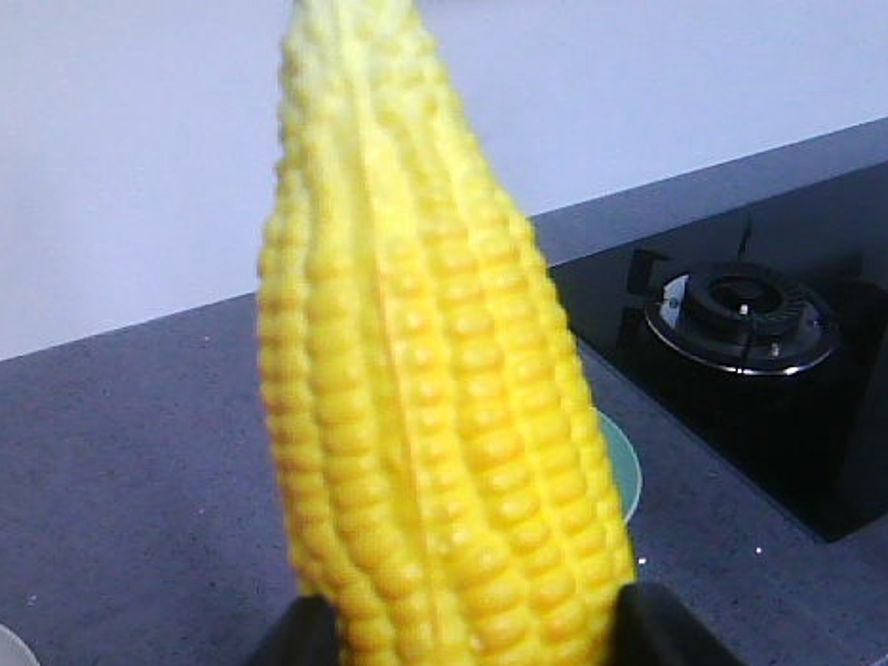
How distant is the round gas burner near (742, 318) from the yellow cob near (449, 495), in cm?
=> ~74.5 cm
For the round gas burner near (742, 318), is its width over 38 cm?
=> No.
Checking: how far is the round gas burner near (742, 318) from my camera right now, in cm?
=> Roughly 80.7 cm from the viewpoint.
If I'm looking through this camera, how far away is the yellow cob near (449, 495), in cm?
=> That's 10.7 cm.
